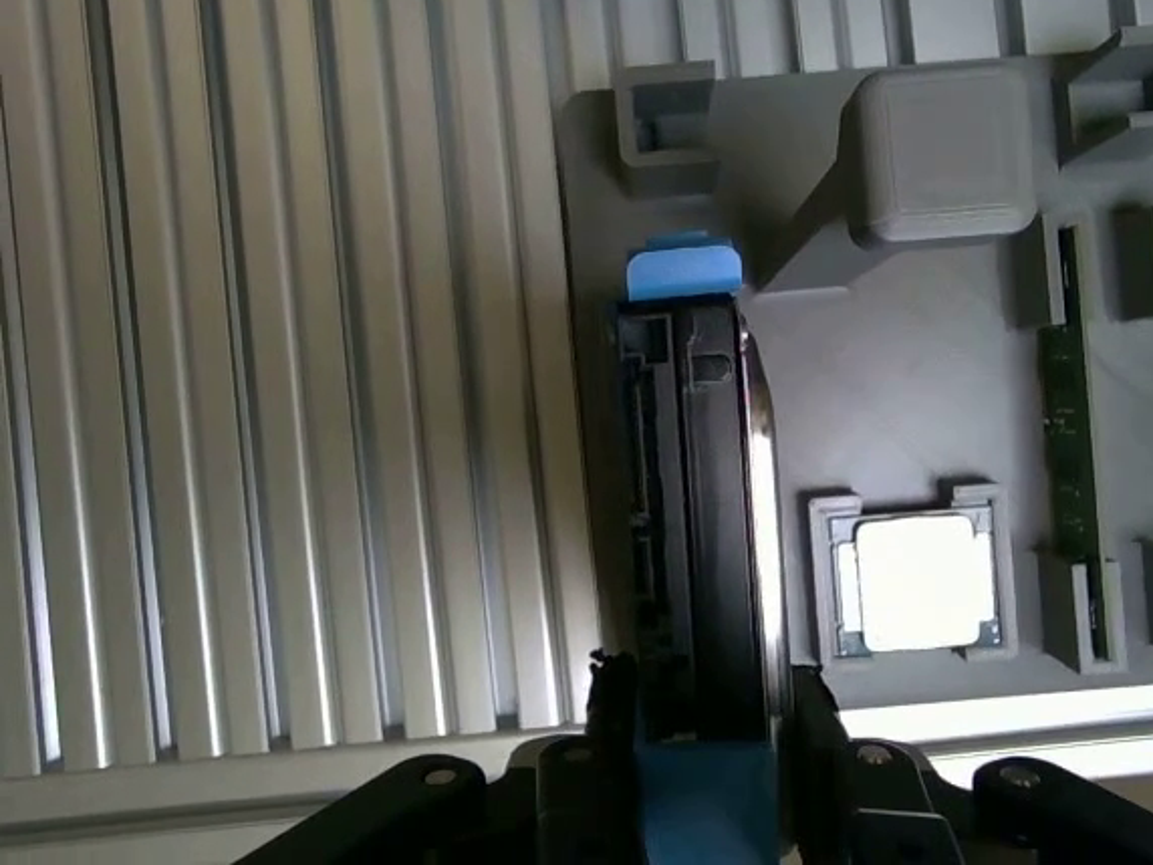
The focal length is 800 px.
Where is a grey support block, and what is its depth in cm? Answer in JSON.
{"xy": [660, 99], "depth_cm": 24.1}
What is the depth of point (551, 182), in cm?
27.2
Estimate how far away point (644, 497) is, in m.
0.120
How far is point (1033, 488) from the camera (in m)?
0.264
